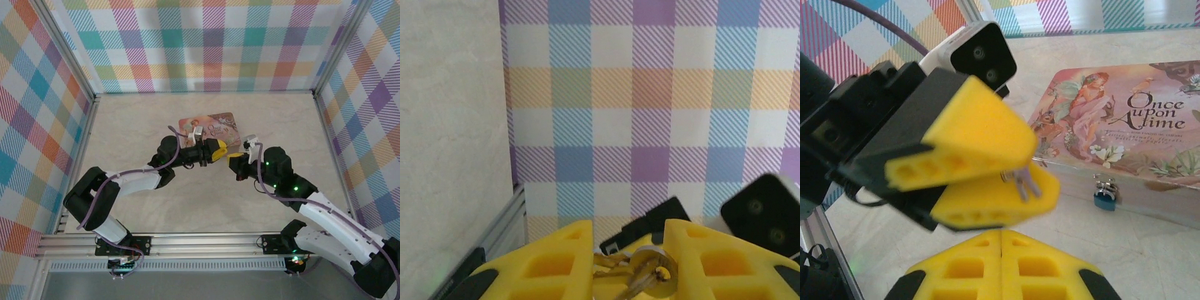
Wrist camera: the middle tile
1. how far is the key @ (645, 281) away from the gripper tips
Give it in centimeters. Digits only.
2.6
